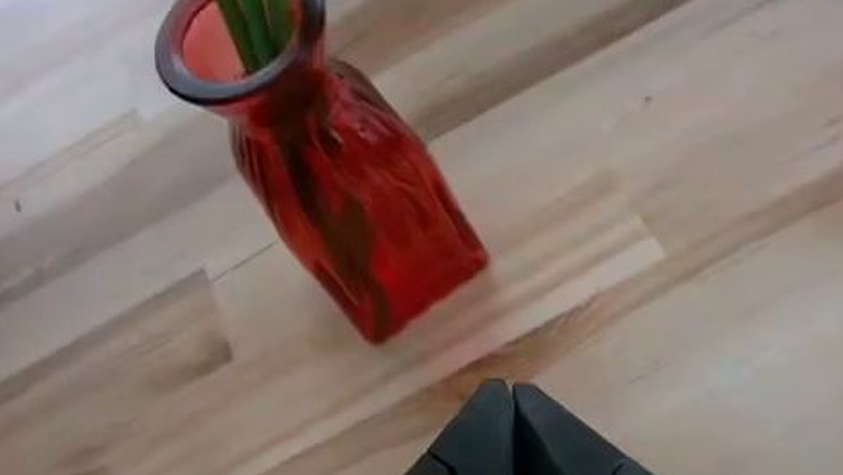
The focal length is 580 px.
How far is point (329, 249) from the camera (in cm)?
15.8
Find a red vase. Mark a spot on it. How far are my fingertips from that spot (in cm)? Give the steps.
Where the fingertips would meet: at (516, 412), depth ≈ 11.0 cm
Red vase: at (333, 159), depth ≈ 14.0 cm
Forward = object depth - fingertip depth = 14.0 - 11.0 = 3.0 cm
Right of the fingertips ≈ -4.1 cm
Down from the fingertips ≈ -5.6 cm
Total distance = √(forward² + right² + down²) = √(3.0² + (-4.1)² + (-5.6)²) = 7.6 cm
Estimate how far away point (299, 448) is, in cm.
19.8
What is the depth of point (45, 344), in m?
0.23
